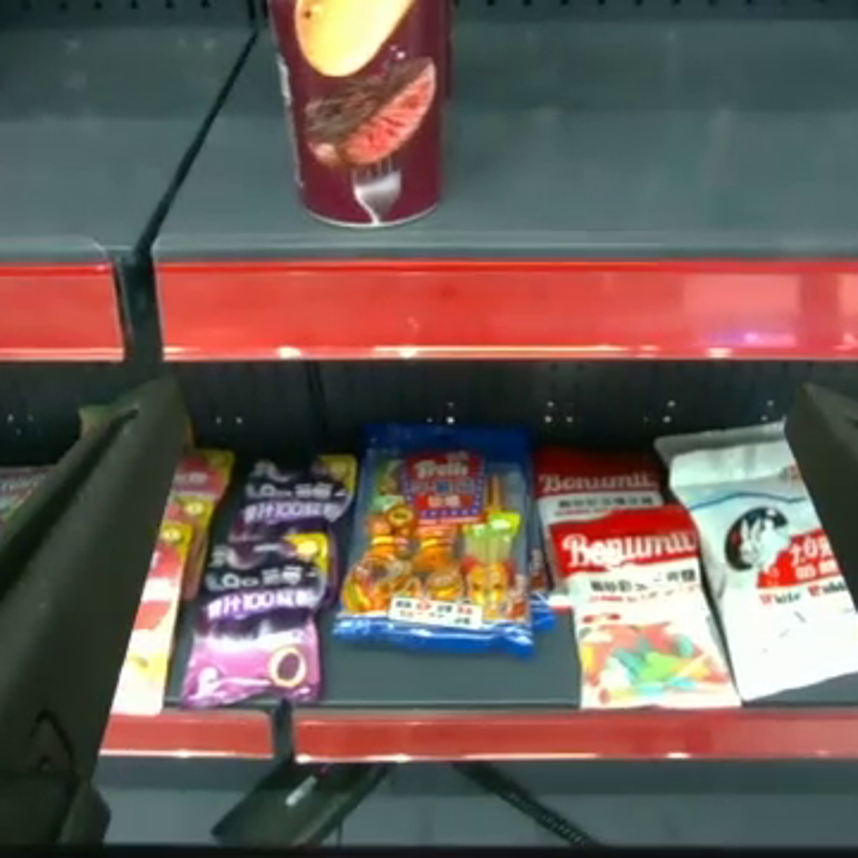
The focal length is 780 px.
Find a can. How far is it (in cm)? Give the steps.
Position in the image: (363, 48)
Endpoints: (289, 113), (442, 113)
Apparent span = 442 - 289 = 153 px
Actual span ≈ 6.1 cm
Depth = focal length * actual span / apparent span = 780 * 6.1 / 153 = 31.1 cm
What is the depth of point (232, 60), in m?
0.48
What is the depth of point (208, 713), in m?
0.61
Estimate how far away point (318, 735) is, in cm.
60.7
